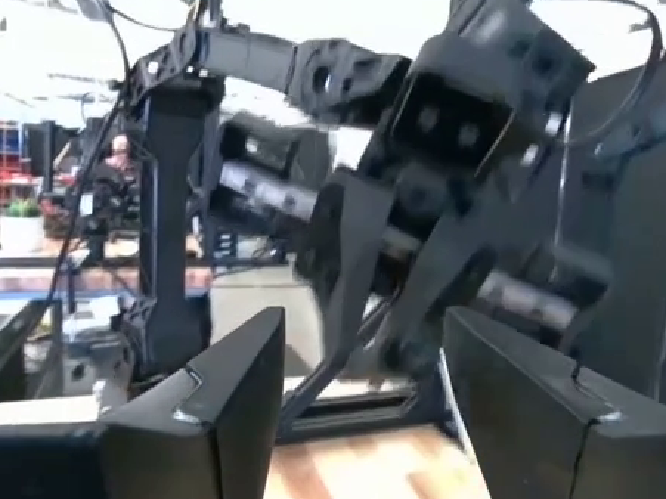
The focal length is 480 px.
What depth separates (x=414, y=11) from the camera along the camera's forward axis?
3.678 meters

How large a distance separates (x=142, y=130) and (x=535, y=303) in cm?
40.9

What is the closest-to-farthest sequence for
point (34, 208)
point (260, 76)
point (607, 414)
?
point (607, 414) < point (260, 76) < point (34, 208)

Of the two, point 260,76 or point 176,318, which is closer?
point 260,76

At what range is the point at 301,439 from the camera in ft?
1.976

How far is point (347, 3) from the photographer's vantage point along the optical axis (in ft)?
11.952

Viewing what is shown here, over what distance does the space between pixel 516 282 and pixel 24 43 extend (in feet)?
19.720

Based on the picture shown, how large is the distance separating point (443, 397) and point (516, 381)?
0.623m

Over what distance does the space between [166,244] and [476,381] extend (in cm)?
46.2

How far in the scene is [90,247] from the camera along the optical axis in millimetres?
1608

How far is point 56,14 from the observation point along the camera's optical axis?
4807 millimetres

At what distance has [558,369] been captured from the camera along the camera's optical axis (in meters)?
0.075

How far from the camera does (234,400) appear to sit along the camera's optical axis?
0.211ft

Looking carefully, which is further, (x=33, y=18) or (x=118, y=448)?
(x=33, y=18)

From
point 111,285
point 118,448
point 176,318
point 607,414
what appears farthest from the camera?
point 111,285

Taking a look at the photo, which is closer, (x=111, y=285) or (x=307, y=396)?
(x=307, y=396)

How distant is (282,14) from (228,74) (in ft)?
11.714

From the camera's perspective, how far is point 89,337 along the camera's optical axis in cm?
240.9

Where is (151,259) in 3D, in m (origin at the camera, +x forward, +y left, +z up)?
(0.505, 0.193, -0.010)

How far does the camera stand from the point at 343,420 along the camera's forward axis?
0.629m

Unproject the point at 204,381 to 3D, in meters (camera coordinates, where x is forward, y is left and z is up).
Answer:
(0.068, 0.018, -0.019)

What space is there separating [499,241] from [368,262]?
6.1cm

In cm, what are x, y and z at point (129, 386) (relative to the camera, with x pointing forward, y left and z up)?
(53.6, 23.0, -15.4)
